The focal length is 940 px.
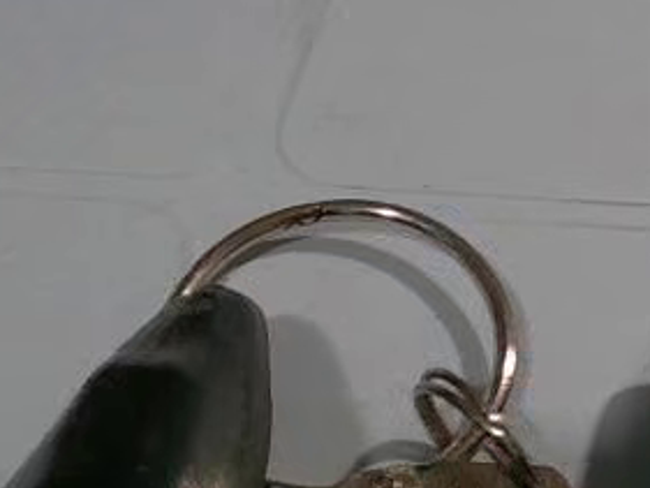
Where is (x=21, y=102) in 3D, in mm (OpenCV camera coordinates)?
(-44, -21, 145)

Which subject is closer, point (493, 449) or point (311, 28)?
point (493, 449)

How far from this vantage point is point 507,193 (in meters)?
0.13

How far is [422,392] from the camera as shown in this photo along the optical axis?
11.1cm

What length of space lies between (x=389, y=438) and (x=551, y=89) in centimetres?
6.7

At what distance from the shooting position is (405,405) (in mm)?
112

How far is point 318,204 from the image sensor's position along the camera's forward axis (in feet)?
0.41

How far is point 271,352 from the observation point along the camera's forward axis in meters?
0.12

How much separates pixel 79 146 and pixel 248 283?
34 millimetres

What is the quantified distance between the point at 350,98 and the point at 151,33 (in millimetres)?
35

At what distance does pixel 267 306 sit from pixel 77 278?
0.02m

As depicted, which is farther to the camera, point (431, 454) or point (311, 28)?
point (311, 28)

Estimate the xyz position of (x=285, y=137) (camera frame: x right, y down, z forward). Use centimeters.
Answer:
(-0.5, -1.5, 13.7)

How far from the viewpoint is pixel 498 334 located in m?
0.11

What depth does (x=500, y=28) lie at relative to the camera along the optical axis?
0.16 metres

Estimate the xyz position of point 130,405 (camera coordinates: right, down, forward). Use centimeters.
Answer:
(-1.5, 1.3, 7.5)

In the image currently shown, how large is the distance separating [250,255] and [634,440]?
0.176ft

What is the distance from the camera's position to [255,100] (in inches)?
5.62

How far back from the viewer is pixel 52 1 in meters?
0.16

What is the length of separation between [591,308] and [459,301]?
17mm

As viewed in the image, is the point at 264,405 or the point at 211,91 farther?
the point at 211,91
